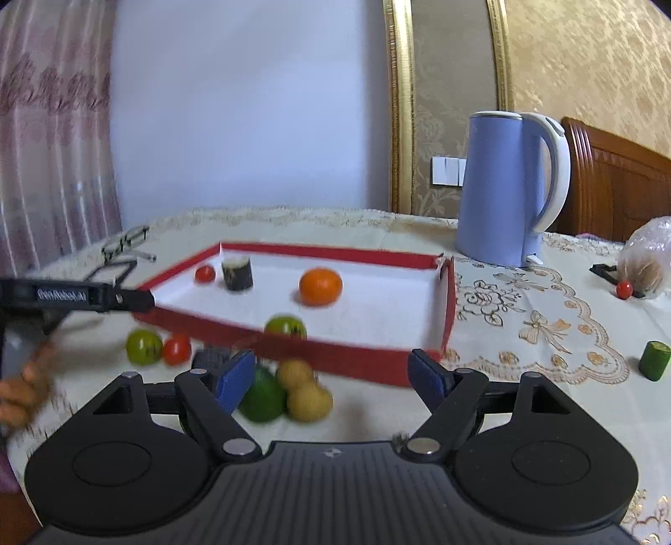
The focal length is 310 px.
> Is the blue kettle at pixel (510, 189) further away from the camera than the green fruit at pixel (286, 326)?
Yep.
